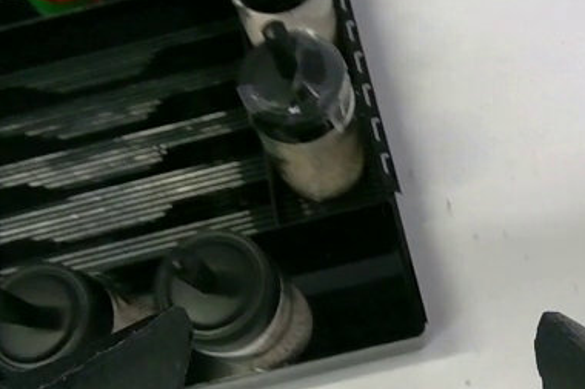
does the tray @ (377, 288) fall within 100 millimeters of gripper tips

No

